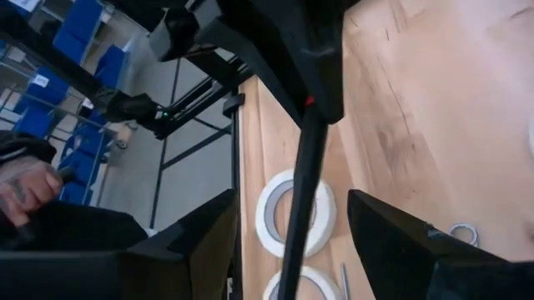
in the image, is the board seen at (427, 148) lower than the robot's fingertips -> no
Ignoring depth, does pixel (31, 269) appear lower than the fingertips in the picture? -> yes
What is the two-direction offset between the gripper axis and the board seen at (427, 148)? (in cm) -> right 15.5; down 4.0
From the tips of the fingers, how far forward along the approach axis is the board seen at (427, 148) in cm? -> 16.7
